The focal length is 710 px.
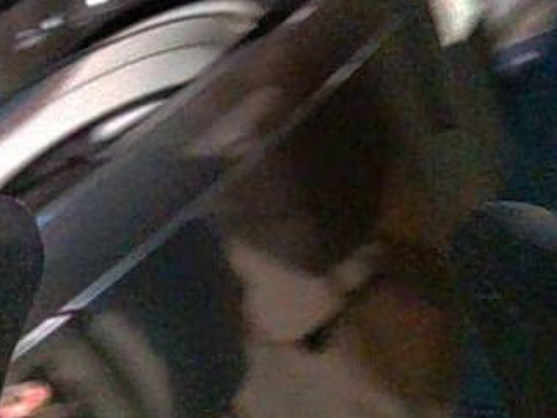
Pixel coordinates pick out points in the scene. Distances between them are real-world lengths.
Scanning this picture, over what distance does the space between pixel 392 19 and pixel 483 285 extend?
42.2 cm

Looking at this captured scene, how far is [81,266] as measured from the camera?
1.128 feet

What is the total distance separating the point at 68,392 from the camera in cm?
34.8

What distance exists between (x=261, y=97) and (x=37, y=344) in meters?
0.19

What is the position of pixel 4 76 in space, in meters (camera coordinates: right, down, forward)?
(-0.257, -0.123, 0.629)

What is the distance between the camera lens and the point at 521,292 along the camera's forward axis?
0.298 ft

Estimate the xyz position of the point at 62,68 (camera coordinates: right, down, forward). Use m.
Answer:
(-0.220, -0.143, 0.692)

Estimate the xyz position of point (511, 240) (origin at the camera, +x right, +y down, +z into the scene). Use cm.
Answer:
(2.9, 0.4, 9.3)

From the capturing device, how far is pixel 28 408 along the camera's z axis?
1.090 feet

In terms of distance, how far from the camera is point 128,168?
1.170 feet

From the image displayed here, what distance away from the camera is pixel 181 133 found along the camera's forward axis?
14.92 inches

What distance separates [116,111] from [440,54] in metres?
0.36

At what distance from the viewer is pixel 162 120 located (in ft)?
1.21

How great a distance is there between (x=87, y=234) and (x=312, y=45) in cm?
19.0

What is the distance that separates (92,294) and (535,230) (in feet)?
0.95

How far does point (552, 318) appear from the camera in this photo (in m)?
0.08

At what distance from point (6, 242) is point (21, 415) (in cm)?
28.2

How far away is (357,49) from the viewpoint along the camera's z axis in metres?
0.47
